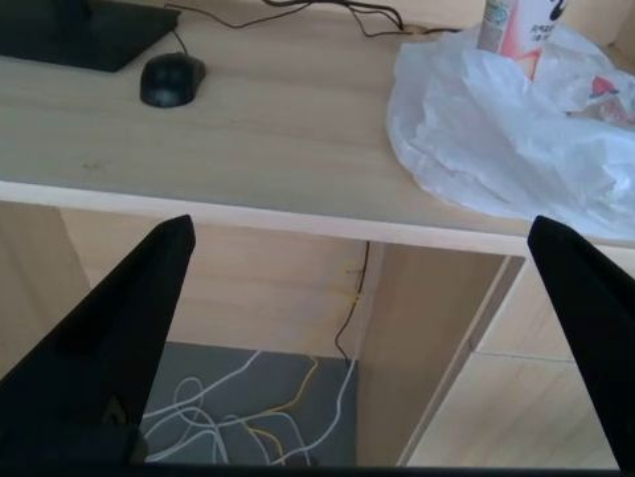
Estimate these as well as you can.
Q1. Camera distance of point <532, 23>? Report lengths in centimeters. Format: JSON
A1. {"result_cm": 34.1}

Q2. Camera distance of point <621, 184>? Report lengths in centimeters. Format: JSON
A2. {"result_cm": 24.8}

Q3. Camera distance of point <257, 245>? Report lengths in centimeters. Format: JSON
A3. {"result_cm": 94.1}

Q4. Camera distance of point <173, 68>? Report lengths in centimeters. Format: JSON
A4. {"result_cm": 41.7}

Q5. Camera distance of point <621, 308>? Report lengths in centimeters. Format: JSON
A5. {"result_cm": 8.9}

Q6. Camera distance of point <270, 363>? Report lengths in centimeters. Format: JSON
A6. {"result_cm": 117.8}

